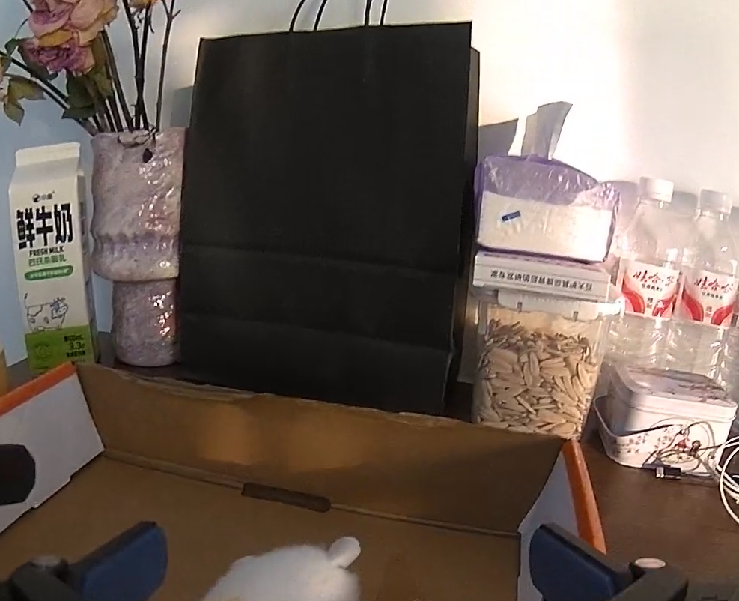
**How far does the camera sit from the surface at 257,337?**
It's roughly 19.7 inches from the lens.

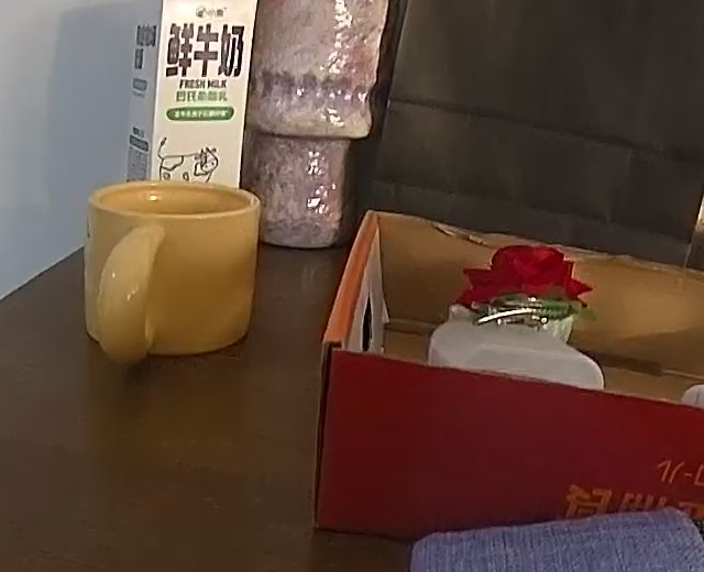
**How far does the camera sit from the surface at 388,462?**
It's roughly 10.9 inches from the lens.

